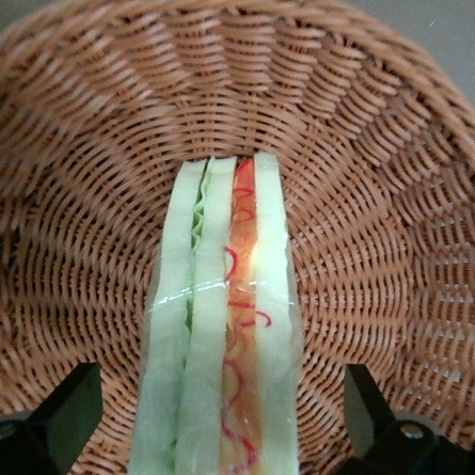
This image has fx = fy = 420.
**What's the z-distance of the round brown wicker basket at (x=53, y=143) from the camera?
A: 20.3 centimeters B: 11.2 centimeters**
A

**What lateral offset do the fingertips have to make up to be aligned with the round brown wicker basket?
A: right: 8.8 centimeters B: left: 8.8 centimeters**
B

